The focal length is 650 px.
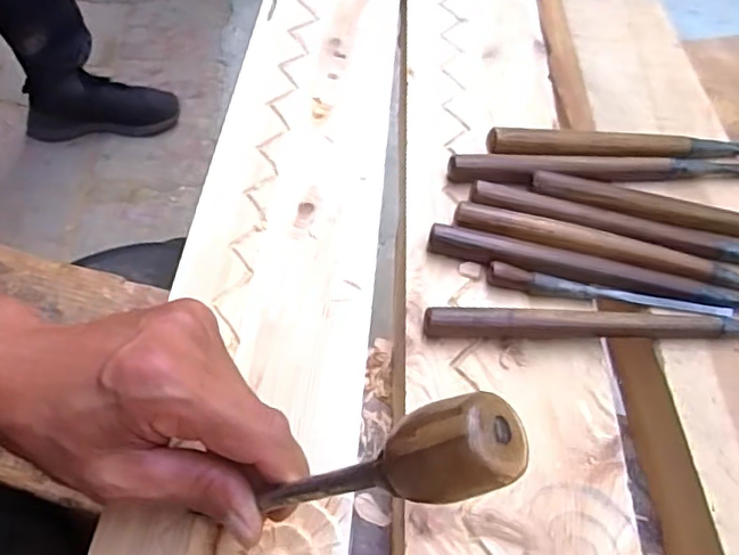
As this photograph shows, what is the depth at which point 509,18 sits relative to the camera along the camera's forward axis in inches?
22.53

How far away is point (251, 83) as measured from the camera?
49.2cm

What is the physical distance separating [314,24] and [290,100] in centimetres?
9.4

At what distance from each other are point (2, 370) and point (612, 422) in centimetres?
30.7

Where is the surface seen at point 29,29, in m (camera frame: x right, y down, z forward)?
(-0.551, -0.402, 1.029)

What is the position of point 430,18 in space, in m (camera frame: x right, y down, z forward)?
(0.052, -0.221, 0.565)

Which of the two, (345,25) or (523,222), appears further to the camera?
(345,25)

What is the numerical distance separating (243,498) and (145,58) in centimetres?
135.3

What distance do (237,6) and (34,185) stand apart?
0.636 metres

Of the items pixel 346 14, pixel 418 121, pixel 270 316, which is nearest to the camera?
pixel 270 316

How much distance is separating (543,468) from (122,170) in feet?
3.559

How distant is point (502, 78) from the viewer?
53.0cm

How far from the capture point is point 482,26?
0.562 meters

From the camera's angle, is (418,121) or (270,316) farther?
(418,121)

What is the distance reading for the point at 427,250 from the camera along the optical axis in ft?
1.372

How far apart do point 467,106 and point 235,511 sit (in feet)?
1.173

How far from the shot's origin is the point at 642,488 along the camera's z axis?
1.317 ft

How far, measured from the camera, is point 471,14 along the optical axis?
568 millimetres

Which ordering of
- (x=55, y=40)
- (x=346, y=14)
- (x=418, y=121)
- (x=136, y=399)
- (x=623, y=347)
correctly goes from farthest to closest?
(x=55, y=40), (x=346, y=14), (x=418, y=121), (x=623, y=347), (x=136, y=399)

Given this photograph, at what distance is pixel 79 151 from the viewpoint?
48.92 inches

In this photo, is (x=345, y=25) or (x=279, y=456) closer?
(x=279, y=456)

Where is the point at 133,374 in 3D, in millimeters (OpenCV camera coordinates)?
(-86, 35, 232)

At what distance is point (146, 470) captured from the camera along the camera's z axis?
250mm
